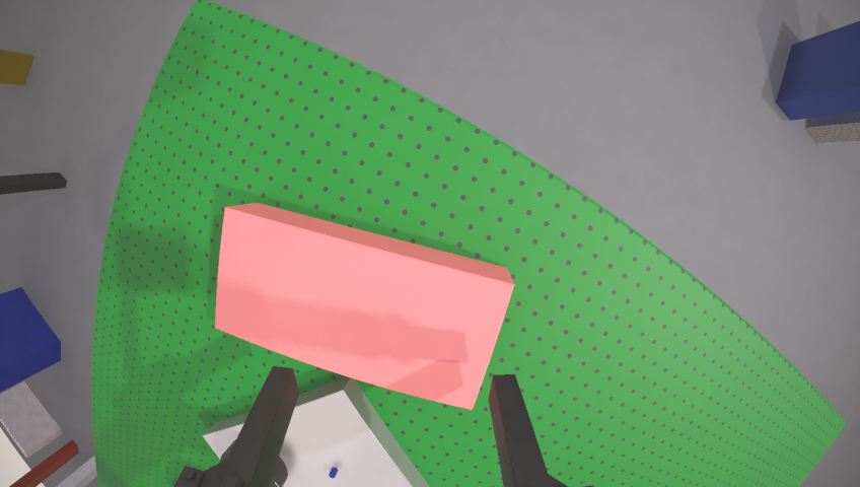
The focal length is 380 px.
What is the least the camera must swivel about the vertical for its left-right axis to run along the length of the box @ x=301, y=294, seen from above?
14 degrees
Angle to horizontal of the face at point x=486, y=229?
0 degrees
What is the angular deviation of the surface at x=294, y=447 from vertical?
90 degrees
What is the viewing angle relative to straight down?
11 degrees
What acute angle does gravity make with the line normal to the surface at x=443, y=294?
0 degrees
